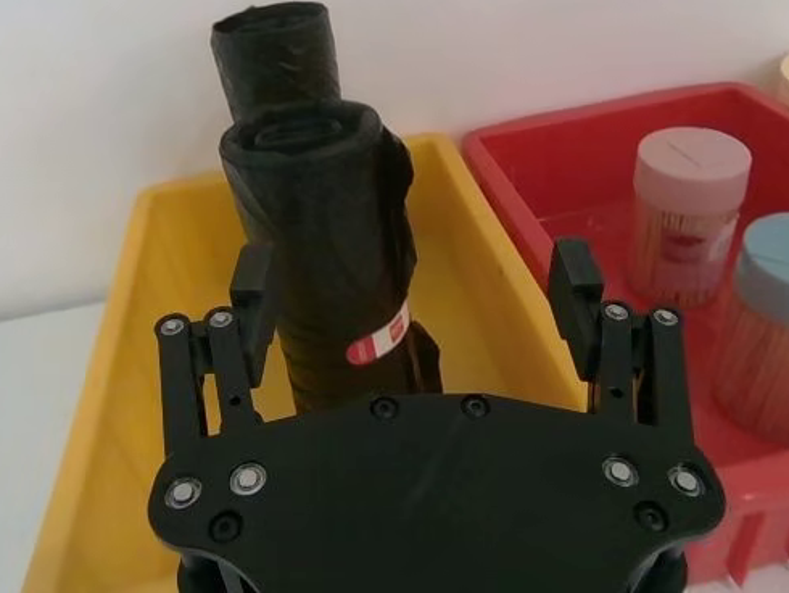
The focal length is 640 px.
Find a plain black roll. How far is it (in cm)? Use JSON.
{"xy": [274, 52], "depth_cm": 26.1}
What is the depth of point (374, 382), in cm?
21.9
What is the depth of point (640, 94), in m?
0.398
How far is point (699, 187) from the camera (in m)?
0.284
